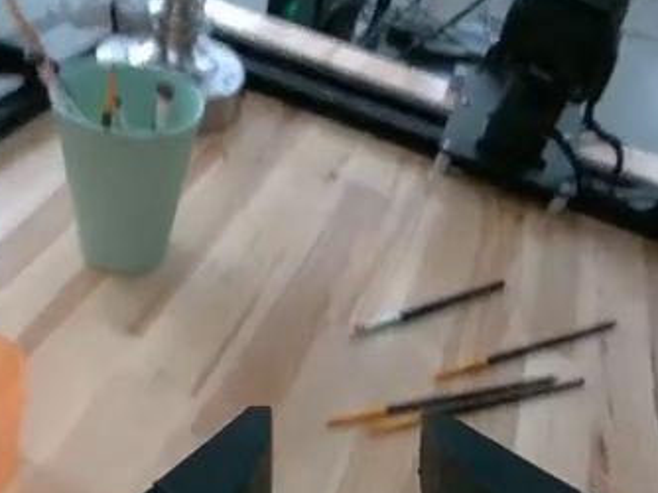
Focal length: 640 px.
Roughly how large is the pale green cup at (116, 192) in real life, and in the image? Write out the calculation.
Actual size ≈ 12.2 cm
Edges: (105, 268), (136, 67)
Size in pixels = √((136 − 105)² + (268 − 67)²) = 203 px
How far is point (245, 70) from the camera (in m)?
0.623
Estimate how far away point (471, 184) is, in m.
0.589
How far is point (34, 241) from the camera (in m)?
0.418
